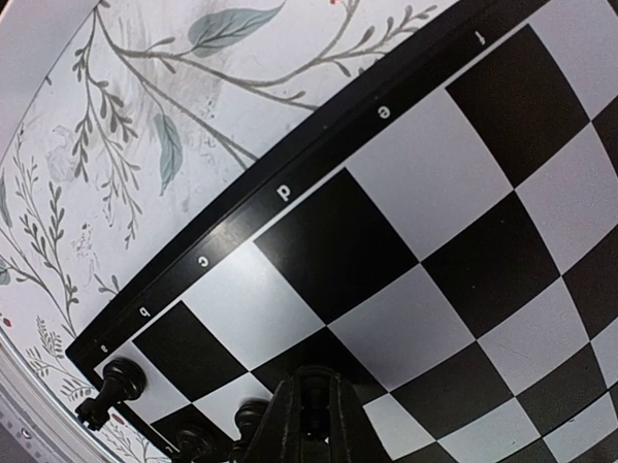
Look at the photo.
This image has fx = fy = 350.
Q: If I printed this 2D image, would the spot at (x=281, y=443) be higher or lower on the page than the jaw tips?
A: lower
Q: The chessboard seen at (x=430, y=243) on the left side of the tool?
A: no
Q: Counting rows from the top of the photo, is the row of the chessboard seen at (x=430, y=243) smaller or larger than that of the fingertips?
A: smaller
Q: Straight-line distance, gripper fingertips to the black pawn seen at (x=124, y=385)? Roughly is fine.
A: 7 cm
